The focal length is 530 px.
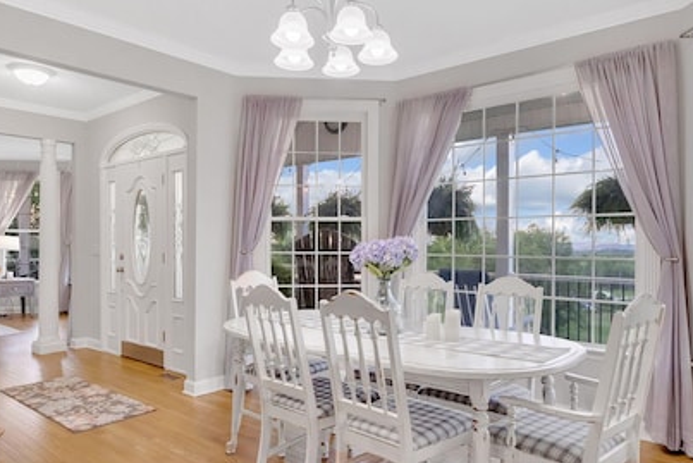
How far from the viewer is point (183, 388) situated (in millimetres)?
4519

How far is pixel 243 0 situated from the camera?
3.46m

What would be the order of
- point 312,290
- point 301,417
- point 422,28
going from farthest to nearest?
point 312,290, point 422,28, point 301,417

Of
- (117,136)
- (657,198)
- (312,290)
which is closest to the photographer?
(657,198)

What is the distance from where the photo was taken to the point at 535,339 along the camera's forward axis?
2.67 meters

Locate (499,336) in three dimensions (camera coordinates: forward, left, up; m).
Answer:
(2.79, -0.82, -0.56)

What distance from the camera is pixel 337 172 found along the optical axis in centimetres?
481

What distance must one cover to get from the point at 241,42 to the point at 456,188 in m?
2.05

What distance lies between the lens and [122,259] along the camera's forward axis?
18.9 feet

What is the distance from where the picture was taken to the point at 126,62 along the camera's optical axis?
3.94 metres

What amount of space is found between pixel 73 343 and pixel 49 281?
789 millimetres

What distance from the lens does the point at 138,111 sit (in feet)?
17.9

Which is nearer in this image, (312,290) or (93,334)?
(312,290)

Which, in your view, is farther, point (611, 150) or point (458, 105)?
point (458, 105)

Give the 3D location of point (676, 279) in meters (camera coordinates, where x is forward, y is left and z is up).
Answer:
(3.12, -1.99, -0.29)

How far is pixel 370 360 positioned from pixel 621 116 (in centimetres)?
227

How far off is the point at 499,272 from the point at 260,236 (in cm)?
202

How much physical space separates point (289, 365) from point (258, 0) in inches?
91.2

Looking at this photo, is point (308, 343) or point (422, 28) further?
point (422, 28)

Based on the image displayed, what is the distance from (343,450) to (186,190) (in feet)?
10.1

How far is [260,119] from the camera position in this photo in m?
4.56

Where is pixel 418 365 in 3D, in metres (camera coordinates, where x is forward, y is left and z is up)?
(2.12, -0.29, -0.55)

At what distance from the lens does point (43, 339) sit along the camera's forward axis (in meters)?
5.94
